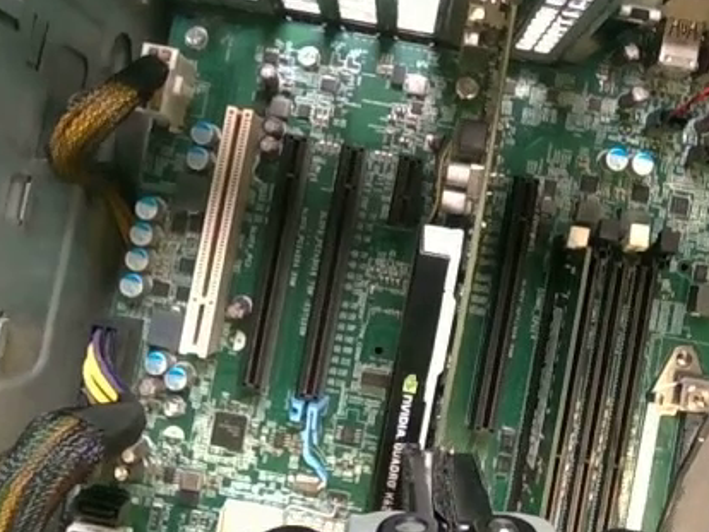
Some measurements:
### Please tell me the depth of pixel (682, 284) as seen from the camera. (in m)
0.236 meters

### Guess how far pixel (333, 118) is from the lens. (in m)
0.242 meters

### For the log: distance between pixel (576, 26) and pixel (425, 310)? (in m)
0.101 meters

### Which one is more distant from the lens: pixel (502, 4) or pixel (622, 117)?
Pixel (622, 117)

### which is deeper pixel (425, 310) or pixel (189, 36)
Pixel (189, 36)

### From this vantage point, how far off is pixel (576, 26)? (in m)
0.196 meters

